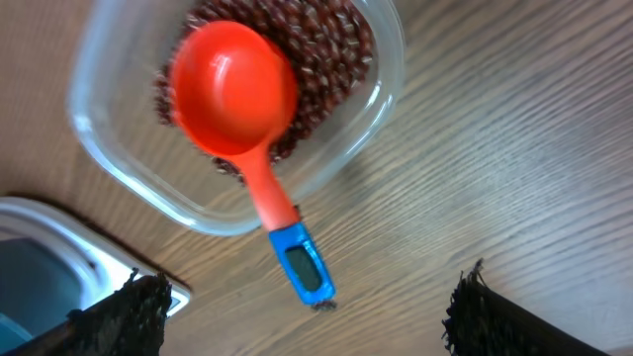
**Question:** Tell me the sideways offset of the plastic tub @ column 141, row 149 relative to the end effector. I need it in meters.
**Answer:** left: 0.142 meters

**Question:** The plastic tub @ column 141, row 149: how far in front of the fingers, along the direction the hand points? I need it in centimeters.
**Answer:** 17.4 centimeters

